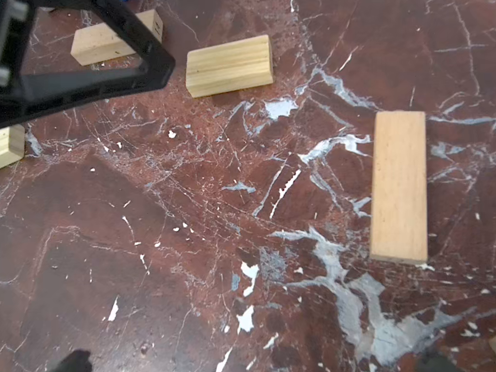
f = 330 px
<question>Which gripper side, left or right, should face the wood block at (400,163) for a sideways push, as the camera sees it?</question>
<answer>Right</answer>
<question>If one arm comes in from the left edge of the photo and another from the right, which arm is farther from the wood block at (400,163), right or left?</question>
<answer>Left</answer>
